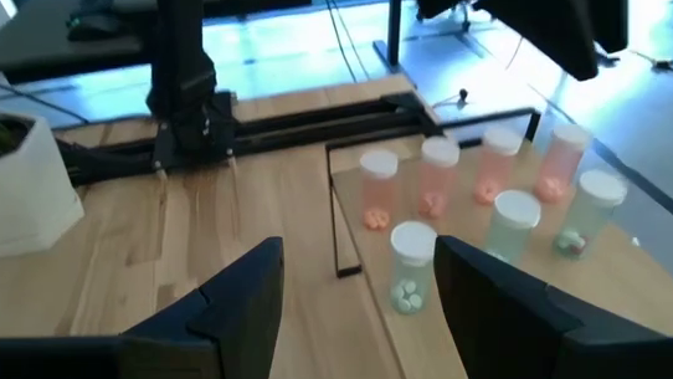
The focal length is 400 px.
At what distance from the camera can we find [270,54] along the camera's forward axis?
303.3cm

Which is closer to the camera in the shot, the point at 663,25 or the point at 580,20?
the point at 580,20

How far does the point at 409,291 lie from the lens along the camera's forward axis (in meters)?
0.245

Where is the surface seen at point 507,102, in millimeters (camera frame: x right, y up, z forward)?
(1014, 518, 2394)

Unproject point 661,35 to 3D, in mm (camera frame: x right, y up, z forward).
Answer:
(2332, 1108, 2896)

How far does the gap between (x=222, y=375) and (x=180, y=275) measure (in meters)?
0.448

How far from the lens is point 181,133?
23.06 inches

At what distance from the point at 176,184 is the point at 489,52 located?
2860mm

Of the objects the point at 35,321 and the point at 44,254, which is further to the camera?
the point at 44,254

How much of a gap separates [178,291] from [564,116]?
235.3 centimetres

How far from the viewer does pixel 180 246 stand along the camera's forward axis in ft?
1.654

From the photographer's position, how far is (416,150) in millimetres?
634

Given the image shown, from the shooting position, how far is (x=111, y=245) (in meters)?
0.508

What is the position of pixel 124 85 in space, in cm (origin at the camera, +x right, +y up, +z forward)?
(-136.4, 67.2, 252.0)

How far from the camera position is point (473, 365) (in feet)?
0.282

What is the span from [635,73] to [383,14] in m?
1.962

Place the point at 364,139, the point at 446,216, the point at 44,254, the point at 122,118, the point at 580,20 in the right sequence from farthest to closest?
the point at 122,118 → the point at 364,139 → the point at 44,254 → the point at 446,216 → the point at 580,20

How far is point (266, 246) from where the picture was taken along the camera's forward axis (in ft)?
0.321

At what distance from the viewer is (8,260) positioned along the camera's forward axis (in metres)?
0.494

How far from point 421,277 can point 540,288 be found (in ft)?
0.530

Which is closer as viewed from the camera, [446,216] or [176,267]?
[446,216]

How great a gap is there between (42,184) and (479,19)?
3.622 m

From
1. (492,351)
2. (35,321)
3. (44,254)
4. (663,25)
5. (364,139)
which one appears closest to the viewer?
(492,351)
